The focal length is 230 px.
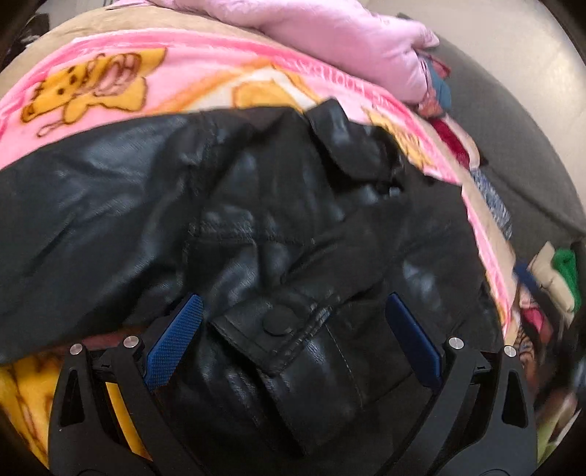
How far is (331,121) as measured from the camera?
252mm

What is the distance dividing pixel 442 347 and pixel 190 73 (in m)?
0.37

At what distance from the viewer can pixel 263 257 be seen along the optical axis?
0.15 meters

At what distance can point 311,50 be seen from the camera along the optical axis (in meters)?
0.57

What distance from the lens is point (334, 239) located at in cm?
16.5

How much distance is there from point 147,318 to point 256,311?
0.06 meters

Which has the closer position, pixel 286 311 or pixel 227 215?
pixel 286 311

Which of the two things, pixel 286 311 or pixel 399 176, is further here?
pixel 399 176

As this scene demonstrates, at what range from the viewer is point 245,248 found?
0.15 metres

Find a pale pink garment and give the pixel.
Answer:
(352, 40)

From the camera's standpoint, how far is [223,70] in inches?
10.52

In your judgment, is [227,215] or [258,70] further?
[258,70]

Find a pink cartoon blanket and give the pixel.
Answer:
(121, 73)

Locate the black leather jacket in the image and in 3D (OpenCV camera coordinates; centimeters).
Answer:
(238, 205), at (-3.9, -2.0, 15.9)

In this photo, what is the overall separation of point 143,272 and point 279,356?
0.258ft

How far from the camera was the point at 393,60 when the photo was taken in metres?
0.54

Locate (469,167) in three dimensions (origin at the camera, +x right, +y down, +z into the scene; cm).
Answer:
(86.8, -32.5, 82.1)

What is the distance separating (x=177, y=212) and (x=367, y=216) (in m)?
0.15

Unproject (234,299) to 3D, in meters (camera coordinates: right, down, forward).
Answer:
(-0.036, 0.041, 0.133)

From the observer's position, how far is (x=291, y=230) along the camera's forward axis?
0.18 meters
